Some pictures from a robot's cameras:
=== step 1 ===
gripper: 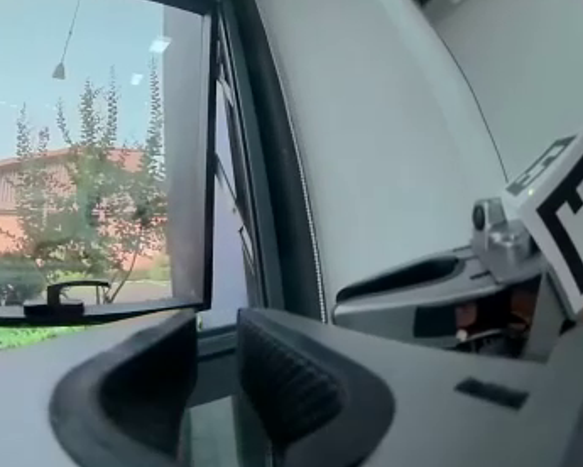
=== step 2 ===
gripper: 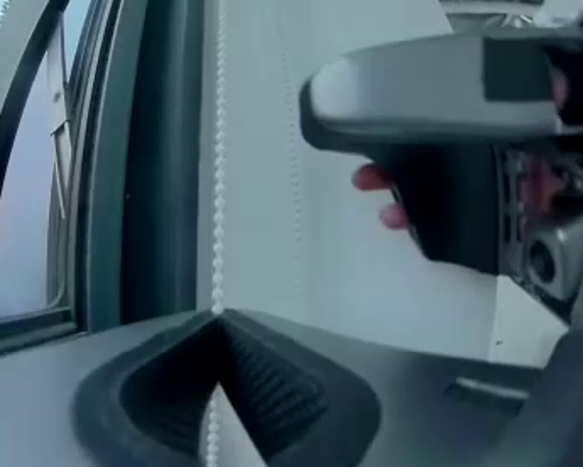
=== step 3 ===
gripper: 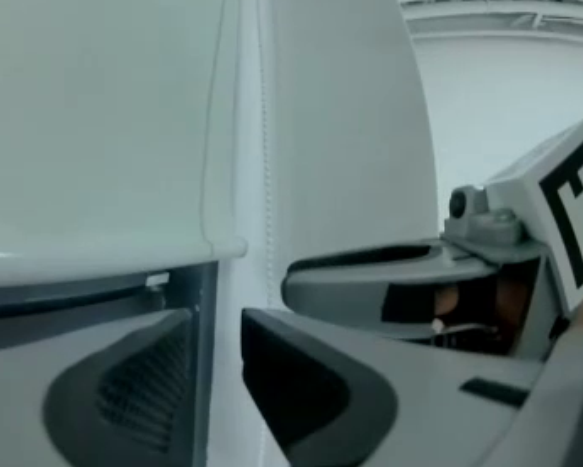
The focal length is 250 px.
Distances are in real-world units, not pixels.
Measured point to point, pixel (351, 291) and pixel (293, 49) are 0.294 meters apart.
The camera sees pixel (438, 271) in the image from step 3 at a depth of 0.119 meters.
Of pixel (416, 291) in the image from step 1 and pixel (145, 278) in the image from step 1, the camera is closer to pixel (416, 291) in the image from step 1.
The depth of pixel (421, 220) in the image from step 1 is 0.304 meters.
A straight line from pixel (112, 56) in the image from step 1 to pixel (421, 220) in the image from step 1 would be 0.642 meters long.
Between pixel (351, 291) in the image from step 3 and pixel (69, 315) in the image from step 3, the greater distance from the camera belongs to pixel (69, 315) in the image from step 3.
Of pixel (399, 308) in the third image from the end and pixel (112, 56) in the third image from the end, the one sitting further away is pixel (112, 56) in the third image from the end.
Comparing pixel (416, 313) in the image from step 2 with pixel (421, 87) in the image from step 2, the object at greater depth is pixel (416, 313) in the image from step 2.
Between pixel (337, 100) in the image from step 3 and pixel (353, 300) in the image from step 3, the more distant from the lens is pixel (337, 100) in the image from step 3.
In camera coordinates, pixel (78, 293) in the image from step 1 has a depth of 0.383 meters.
